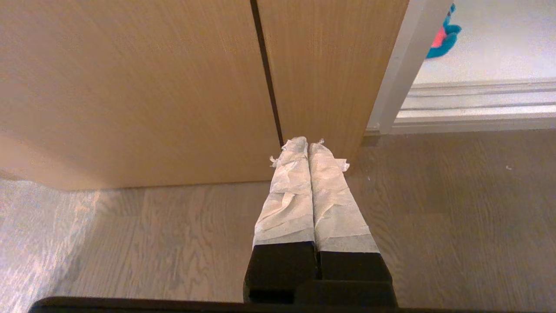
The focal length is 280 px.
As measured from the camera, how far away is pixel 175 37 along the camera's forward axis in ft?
1.04

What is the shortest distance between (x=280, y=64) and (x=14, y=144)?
0.55m

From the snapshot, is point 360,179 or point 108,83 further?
point 360,179

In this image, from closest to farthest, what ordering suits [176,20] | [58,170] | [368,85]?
[176,20] → [368,85] → [58,170]

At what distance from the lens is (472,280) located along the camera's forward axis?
612mm

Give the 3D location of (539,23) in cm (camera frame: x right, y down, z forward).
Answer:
(73.0, -38.6, 78.4)

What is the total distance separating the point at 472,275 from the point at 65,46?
0.83m

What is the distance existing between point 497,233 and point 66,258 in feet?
3.47

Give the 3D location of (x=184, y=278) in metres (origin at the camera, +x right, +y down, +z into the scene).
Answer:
(-0.223, 0.280, 0.671)

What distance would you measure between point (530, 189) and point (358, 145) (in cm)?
48.2

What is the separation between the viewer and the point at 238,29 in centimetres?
30.9

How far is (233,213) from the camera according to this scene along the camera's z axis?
72.4 centimetres

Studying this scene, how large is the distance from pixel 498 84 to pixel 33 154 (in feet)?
3.61

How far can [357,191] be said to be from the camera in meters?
0.71

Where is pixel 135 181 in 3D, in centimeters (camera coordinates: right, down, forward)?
(-36.3, 5.1, 71.3)

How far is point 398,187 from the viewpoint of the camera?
28.06 inches

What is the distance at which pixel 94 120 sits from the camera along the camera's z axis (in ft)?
1.52

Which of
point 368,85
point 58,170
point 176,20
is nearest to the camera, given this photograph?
point 176,20

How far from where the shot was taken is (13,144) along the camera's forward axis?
53.4 cm

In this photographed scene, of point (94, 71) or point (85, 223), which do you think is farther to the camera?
point (85, 223)

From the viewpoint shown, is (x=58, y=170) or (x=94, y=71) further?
(x=58, y=170)

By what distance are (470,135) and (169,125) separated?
0.75m

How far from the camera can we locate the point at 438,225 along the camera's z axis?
0.67 metres
